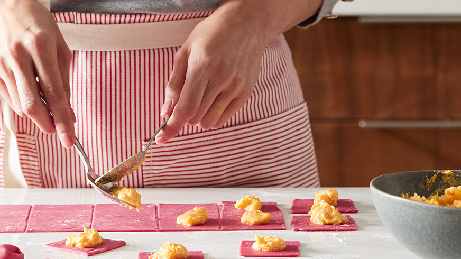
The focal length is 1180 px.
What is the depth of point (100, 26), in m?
1.206
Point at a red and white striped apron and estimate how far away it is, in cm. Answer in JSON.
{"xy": [117, 123], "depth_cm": 122.0}
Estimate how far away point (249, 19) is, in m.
1.123
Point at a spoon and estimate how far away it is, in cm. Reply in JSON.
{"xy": [93, 178], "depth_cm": 106.8}
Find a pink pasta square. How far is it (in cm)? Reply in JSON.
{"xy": [309, 203], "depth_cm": 108.8}
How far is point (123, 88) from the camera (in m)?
1.219
